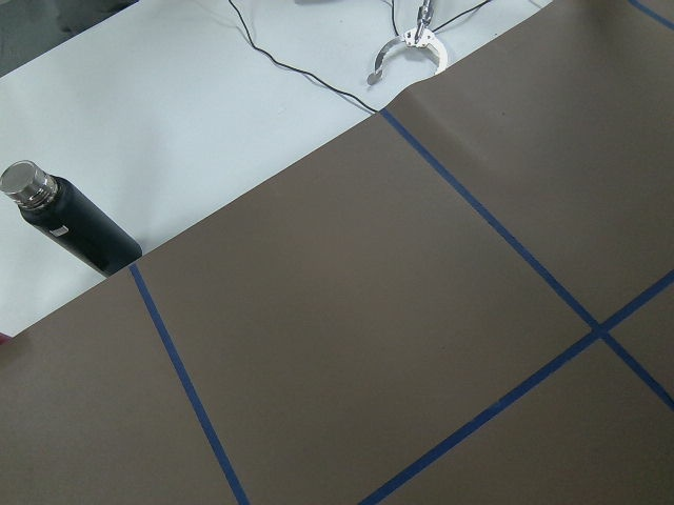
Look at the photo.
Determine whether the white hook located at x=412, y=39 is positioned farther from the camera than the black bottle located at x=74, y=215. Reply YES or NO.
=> YES
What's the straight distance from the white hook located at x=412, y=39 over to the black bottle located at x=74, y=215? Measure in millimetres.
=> 625 mm
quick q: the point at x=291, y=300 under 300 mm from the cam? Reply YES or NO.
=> NO
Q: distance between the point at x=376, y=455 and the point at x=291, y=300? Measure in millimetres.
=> 196 mm
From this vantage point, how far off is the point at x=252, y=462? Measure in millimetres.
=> 506 mm
